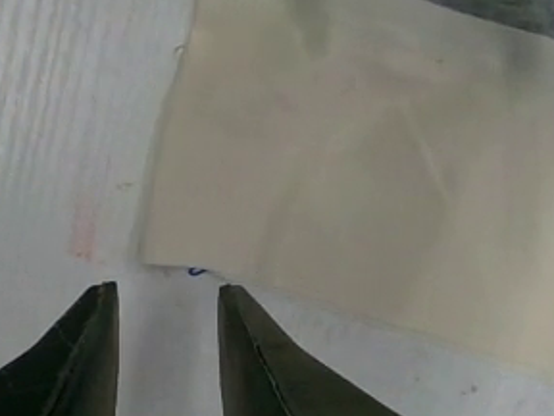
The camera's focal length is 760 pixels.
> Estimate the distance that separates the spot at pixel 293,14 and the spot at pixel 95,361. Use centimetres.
9.3 centimetres
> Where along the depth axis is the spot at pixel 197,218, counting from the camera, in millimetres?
175 millimetres
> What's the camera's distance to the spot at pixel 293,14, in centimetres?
16.5 centimetres
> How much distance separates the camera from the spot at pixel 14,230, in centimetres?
17.2 centimetres
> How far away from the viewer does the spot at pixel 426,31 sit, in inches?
6.6 inches
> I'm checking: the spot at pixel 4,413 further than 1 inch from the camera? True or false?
true
